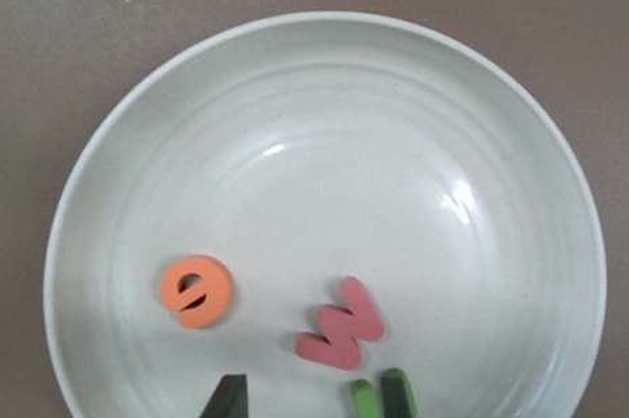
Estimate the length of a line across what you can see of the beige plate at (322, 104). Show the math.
Actual span ≈ 19.6 cm
Edges: (61, 392), (573, 155)
Span in pixels = sqrt((573 - 61)^2 + (392 - 155)^2) = 564 px
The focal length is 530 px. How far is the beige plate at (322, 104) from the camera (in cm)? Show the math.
Depth = focal length * actual span / span in pixels = 530 * 19.6 / 564 = 18.4 cm
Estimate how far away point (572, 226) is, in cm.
19.7
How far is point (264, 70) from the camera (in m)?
0.19
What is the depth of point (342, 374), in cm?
21.2
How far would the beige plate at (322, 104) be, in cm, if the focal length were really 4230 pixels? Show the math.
Depth = focal length * actual span / span in pixels = 4230 * 19.6 / 564 = 147.0 cm
